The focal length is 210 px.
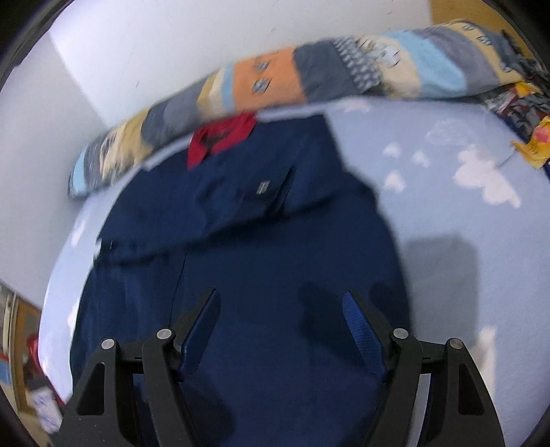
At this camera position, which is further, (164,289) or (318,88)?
(318,88)

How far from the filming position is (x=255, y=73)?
0.414 metres

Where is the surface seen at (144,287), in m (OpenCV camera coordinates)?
(-0.195, 0.074, 0.261)

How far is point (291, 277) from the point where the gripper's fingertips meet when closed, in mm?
83

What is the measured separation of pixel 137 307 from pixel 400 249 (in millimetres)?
346

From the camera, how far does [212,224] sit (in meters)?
0.277

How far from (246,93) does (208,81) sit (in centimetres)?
14.0

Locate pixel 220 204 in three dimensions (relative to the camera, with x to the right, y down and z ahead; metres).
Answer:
(-0.083, -0.046, 0.294)

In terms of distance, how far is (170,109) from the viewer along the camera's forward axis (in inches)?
18.38

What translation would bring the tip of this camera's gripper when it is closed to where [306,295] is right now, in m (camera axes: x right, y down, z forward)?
(0.025, 0.020, 0.068)

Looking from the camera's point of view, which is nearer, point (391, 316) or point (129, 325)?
point (391, 316)

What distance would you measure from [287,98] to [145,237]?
0.431 meters

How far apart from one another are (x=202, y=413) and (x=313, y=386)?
11.8 cm

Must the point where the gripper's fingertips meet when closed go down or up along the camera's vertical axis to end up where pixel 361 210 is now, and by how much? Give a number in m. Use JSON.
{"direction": "up", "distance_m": 0.065}

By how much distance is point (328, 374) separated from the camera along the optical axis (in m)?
0.151

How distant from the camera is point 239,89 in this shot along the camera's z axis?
1.409ft

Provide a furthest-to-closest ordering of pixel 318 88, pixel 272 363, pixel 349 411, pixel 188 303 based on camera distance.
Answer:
pixel 318 88 → pixel 188 303 → pixel 272 363 → pixel 349 411

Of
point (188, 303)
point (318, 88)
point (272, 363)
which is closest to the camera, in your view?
point (272, 363)

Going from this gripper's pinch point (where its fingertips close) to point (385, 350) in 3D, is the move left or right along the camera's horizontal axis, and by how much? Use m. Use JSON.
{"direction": "right", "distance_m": 0.039}

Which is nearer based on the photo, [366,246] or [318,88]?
[366,246]

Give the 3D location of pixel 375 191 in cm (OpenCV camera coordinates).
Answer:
(12.3, -5.8, 24.6)

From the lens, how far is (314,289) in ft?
0.650

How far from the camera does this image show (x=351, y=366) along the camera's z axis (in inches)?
5.85

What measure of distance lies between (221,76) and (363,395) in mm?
678

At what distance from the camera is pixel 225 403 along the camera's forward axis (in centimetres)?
15.4

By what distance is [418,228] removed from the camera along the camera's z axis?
20.2cm

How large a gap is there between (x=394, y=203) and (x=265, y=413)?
0.265 meters
